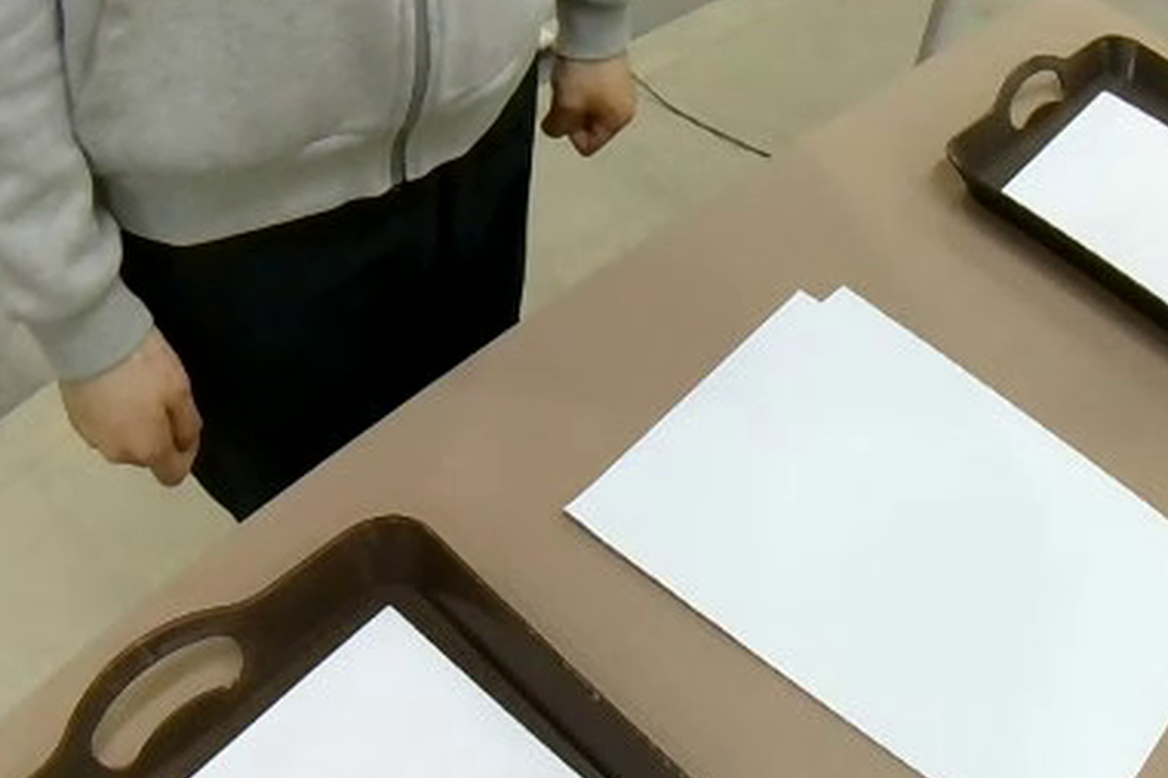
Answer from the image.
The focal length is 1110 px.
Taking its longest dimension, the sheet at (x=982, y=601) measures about 30.3 cm.
